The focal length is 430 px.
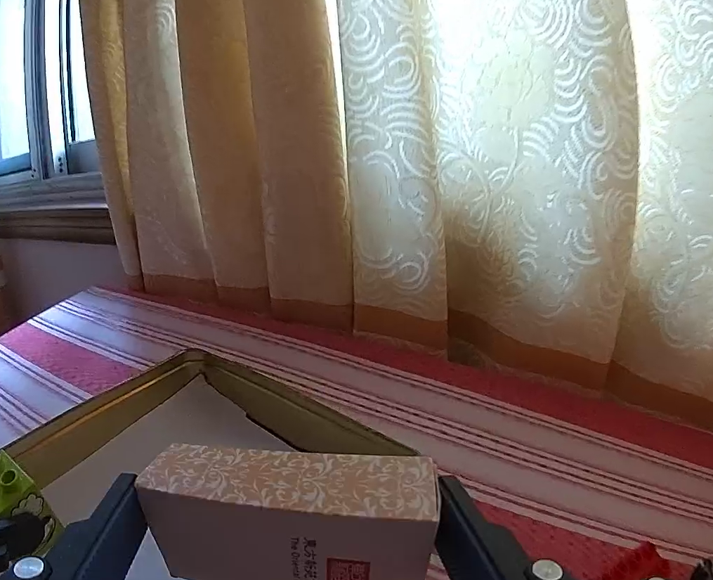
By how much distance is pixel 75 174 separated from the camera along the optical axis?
70.3 cm

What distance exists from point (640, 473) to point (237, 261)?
1.423ft

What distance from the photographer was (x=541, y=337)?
36.6 centimetres

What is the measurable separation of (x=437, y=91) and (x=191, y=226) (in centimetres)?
28.7

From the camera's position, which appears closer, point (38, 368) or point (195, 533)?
point (195, 533)

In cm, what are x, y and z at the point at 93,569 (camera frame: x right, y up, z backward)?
(-5.1, -5.4, -6.0)

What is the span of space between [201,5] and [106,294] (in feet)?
1.284

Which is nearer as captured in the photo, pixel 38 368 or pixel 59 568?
pixel 59 568

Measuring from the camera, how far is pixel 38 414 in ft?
0.921

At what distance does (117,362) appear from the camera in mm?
365

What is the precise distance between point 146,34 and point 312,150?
0.720 ft

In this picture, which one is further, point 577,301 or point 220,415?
point 577,301

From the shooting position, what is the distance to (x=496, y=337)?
15.50 inches

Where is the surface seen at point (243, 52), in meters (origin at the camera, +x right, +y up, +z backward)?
(-0.093, 0.226, -0.349)

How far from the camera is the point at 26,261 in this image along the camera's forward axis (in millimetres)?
663

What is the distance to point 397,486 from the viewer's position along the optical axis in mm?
96

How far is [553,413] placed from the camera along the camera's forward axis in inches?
13.46
